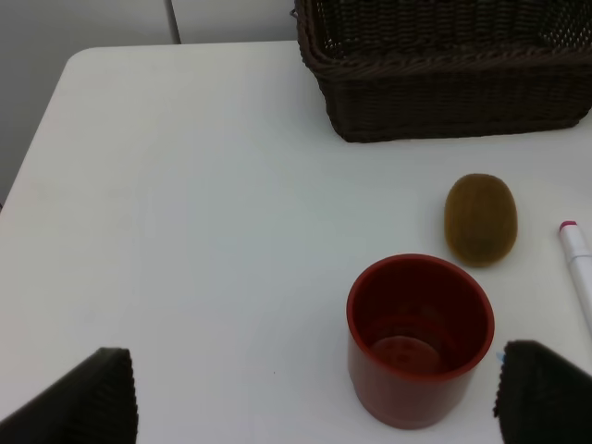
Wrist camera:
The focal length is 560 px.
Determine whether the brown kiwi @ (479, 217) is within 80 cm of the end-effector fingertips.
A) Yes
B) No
A

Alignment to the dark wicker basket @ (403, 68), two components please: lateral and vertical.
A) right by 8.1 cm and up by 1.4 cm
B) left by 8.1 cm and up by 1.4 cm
A

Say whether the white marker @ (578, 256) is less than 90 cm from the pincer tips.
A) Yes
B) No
A

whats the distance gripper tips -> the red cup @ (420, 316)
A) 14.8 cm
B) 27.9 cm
B

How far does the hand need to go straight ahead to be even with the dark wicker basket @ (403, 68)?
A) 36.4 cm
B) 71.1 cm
A

